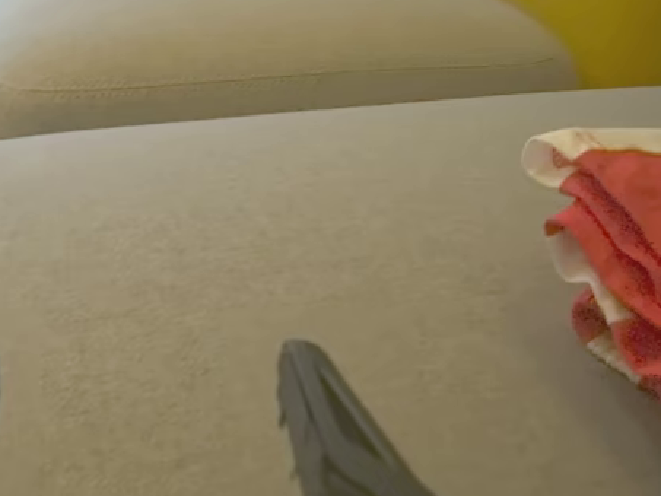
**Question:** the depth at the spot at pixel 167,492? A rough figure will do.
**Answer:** 8 inches, roughly.

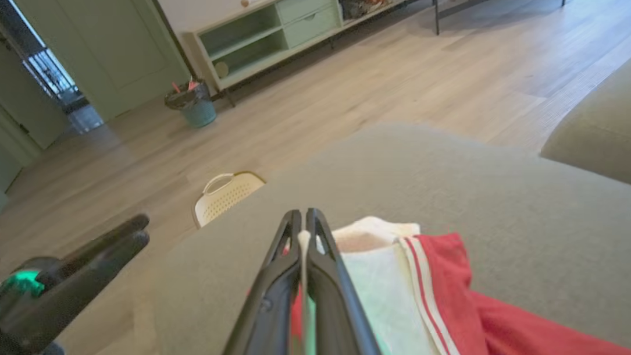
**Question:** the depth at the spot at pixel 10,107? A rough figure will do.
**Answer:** 84 inches, roughly.

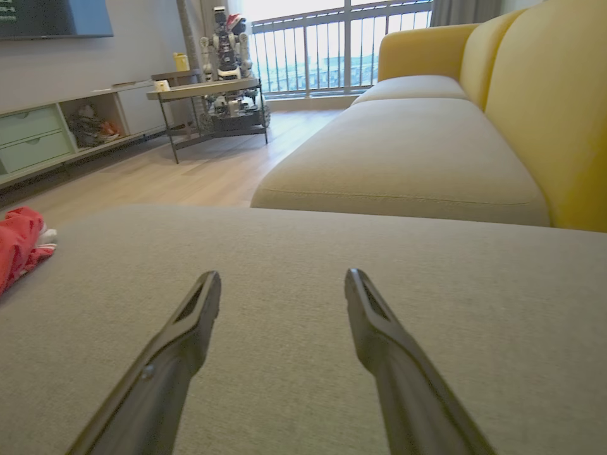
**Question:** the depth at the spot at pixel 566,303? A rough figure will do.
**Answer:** 10 inches, roughly.

